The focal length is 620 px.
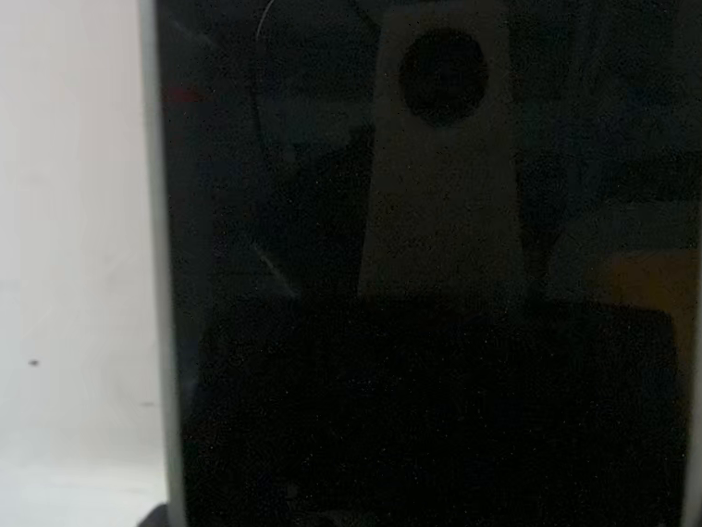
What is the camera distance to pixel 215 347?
88 mm

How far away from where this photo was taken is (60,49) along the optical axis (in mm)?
114

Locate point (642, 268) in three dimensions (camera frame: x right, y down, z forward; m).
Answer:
(0.039, 0.001, 0.079)

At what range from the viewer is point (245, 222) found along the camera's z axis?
8.4 cm

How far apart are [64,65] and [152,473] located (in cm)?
7.1

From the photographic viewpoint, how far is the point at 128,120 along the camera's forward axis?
11.4cm

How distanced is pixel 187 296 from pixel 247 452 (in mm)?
21

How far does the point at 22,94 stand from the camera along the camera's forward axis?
0.12 metres

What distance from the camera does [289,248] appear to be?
8.4 centimetres

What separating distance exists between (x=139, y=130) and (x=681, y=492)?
0.332ft

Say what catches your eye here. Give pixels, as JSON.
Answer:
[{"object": "dark-screened phone", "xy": [431, 156]}]

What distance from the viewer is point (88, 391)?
0.13 m

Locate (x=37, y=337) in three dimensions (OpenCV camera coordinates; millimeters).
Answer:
(-56, 12, 126)

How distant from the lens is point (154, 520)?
96 millimetres
